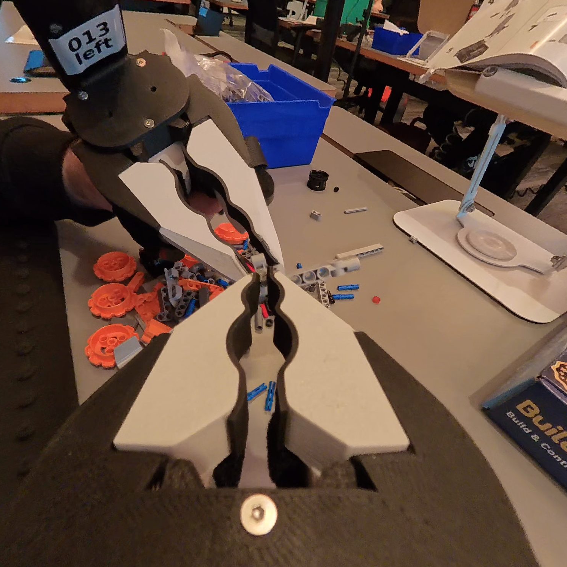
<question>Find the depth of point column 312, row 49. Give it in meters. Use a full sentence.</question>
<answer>Point column 312, row 49 sits 2.554 m from the camera.</answer>
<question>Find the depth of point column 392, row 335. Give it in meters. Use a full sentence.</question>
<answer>Point column 392, row 335 sits 0.304 m from the camera.</answer>
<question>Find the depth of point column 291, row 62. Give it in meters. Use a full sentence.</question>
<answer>Point column 291, row 62 sits 2.392 m from the camera.</answer>
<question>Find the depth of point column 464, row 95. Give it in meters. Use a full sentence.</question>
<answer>Point column 464, row 95 sits 0.385 m from the camera.</answer>
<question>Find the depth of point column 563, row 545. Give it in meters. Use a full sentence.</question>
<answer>Point column 563, row 545 sits 0.197 m from the camera.</answer>
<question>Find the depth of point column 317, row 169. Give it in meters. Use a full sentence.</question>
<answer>Point column 317, row 169 sits 0.554 m from the camera.</answer>
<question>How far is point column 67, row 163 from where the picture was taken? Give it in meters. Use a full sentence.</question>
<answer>By my estimate, point column 67, row 163 is 0.249 m from the camera.</answer>
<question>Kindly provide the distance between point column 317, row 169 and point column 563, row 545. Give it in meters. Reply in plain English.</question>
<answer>Straight-line distance, point column 317, row 169 to point column 563, row 545: 0.523 m.</answer>
